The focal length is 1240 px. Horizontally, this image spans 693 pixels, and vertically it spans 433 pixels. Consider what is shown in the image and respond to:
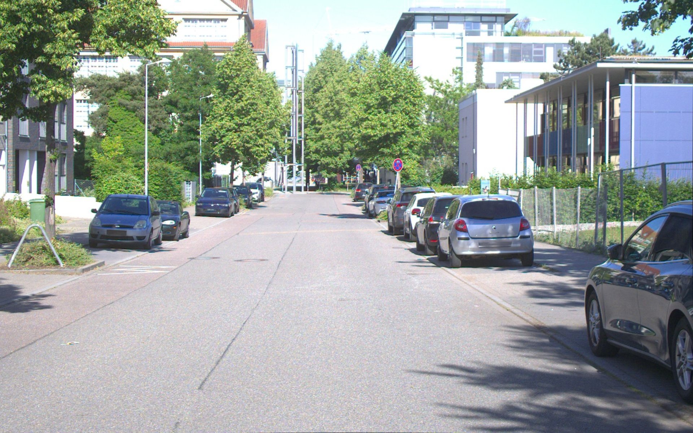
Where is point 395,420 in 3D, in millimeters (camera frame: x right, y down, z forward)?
(352, 1431, 8538)

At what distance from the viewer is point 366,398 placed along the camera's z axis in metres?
9.41

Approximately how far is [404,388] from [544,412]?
1.40m

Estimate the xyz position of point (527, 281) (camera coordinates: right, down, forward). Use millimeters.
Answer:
(3144, 1179, 21198)

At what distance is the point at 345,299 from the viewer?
18441 mm

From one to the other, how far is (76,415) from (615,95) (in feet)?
202

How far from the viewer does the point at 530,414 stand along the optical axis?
8829mm

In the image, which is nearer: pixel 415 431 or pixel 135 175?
pixel 415 431

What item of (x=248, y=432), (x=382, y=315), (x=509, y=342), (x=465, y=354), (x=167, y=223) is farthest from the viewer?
(x=167, y=223)

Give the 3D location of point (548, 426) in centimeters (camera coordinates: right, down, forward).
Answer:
(137, 143, 832)

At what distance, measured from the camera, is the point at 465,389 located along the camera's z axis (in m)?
9.86

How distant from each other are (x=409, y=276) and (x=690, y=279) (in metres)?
14.4

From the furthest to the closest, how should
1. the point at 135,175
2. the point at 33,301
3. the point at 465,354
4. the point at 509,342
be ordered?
1. the point at 135,175
2. the point at 33,301
3. the point at 509,342
4. the point at 465,354

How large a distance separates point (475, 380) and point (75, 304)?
8.83 metres

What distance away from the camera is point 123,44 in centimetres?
2519

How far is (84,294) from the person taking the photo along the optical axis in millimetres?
19529

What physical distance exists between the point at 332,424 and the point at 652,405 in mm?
2579

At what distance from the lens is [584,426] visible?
330 inches

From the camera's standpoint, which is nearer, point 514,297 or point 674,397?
point 674,397

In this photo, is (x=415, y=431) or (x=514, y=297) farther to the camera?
(x=514, y=297)

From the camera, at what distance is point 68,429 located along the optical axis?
26.9 ft

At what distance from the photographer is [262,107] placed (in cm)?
7237

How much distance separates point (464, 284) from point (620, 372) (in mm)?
10263
